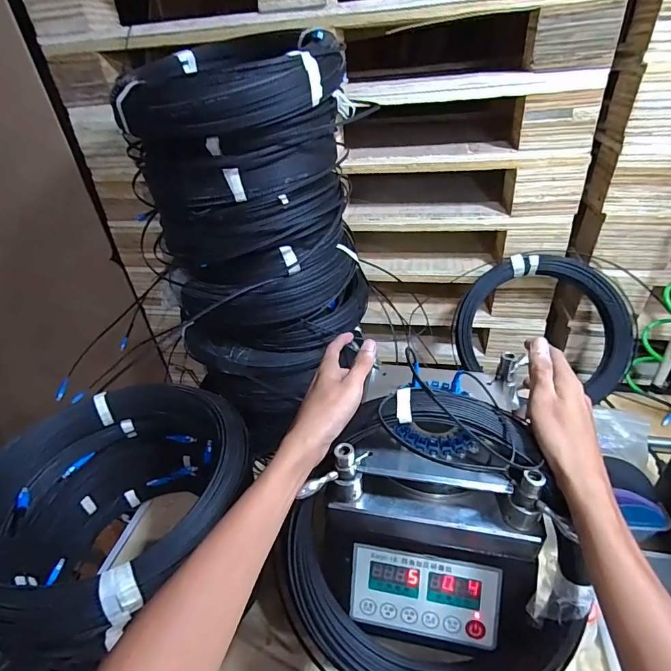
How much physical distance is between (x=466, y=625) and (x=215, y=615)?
27.3 cm

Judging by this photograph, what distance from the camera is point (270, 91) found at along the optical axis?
51.8cm

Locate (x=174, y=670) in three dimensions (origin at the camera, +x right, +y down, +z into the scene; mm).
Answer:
(-108, 226, 277)

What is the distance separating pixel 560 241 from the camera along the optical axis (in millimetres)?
837

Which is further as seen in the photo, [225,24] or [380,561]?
[225,24]

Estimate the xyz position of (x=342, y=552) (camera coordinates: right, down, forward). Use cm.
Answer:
(0.8, 23.9, 45.0)

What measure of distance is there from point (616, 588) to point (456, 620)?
0.190 meters

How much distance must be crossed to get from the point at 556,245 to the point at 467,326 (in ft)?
0.808

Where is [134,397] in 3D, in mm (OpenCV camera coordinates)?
(-281, 86, 573)

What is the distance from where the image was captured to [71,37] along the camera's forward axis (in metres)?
0.887

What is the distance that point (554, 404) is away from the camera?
1.250 feet

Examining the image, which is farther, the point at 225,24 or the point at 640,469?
the point at 225,24

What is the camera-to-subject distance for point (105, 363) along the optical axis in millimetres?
989

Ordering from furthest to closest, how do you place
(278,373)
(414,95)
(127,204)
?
(127,204), (414,95), (278,373)

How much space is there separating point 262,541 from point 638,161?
86.3cm

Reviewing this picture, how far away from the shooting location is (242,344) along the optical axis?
0.683 m

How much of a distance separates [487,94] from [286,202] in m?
0.449

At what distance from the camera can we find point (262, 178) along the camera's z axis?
1.849 feet

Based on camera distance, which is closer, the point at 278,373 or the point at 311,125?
the point at 311,125

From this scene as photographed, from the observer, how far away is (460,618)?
42.7 centimetres

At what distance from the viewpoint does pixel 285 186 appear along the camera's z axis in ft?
1.907

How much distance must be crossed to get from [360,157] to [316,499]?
0.682m

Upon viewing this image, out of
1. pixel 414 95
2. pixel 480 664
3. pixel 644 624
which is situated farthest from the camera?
pixel 414 95
